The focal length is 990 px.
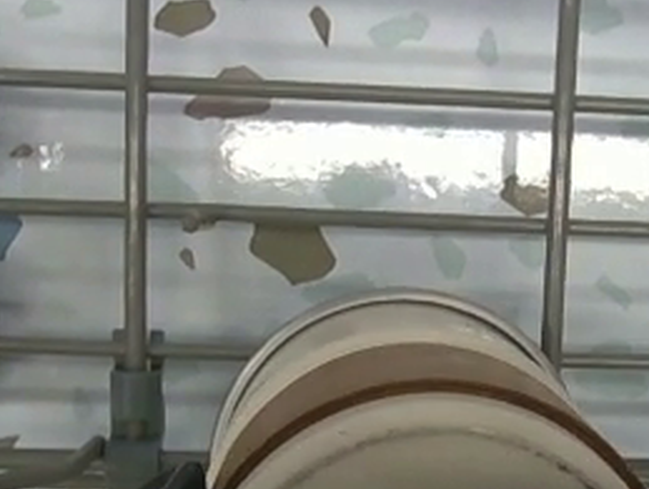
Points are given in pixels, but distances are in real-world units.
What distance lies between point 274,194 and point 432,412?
0.139m

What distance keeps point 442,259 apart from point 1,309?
0.106 metres

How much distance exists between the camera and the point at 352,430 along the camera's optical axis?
0.112 m

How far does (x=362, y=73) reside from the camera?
24.2cm

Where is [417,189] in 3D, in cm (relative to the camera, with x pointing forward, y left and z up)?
(24.3, -2.3, 1.3)

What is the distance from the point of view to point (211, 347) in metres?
0.242

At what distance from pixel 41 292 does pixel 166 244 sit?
1.25 inches

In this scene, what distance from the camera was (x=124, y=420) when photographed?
8.10 inches

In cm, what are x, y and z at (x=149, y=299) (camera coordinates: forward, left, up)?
(24.5, 4.2, -1.4)

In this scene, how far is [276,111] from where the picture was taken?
243 millimetres

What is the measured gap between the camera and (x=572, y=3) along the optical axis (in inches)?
8.16

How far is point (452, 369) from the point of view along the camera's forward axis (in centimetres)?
12.3

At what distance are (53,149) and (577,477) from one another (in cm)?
16.9

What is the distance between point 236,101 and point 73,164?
0.134ft

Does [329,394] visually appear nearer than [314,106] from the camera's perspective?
Yes

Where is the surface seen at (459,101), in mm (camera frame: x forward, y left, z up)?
(241, -33, 34)

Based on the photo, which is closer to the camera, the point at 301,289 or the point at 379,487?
the point at 379,487

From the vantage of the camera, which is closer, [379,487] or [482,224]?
[379,487]

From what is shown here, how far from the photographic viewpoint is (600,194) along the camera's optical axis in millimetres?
241

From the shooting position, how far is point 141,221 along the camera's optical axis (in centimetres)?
20.9
